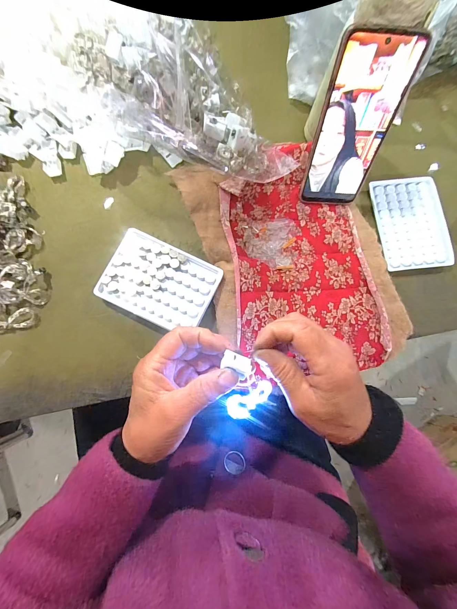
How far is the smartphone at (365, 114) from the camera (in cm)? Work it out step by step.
Opposite edges: (390, 27), (312, 202)
Real size parallel to the image plane ≈ 21.7 cm
Size in pixels = √((390 − 312)² + (202 − 27)²) = 192 px
Focal length ≈ 260 px
Depth = focal length × real size ÷ size in pixels = 260 × 21.7 ÷ 192 = 29.4 cm
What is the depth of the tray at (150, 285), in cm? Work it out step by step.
Opposite edges: (110, 260), (208, 308)
Real size parallel to the image plane ≈ 13.5 cm
Size in pixels = √((208 − 110)² + (308 − 260)²) = 109 px
Depth = focal length × real size ÷ size in pixels = 260 × 13.5 ÷ 109 = 32.2 cm
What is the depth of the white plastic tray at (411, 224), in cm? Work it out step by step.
Opposite edges: (401, 178), (421, 269)
Real size parallel to the image plane ≈ 12.8 cm
Size in pixels = √((421 − 401)² + (269 − 178)²) = 93 px
Depth = focal length × real size ÷ size in pixels = 260 × 12.8 ÷ 93 = 35.8 cm
